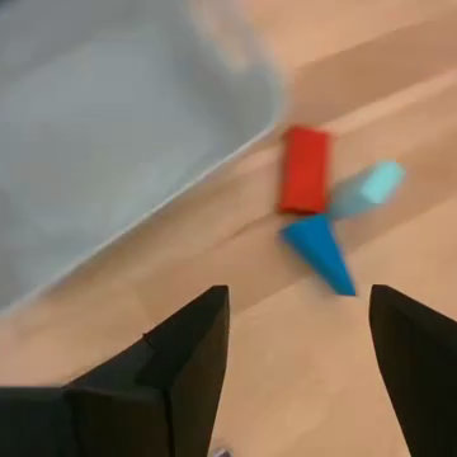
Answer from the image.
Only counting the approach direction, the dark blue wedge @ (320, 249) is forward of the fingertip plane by 16.2 centimeters.
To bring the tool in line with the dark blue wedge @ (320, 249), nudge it right.
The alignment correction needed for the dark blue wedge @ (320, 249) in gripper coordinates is 3.2 centimeters to the right and 5.1 centimeters down.
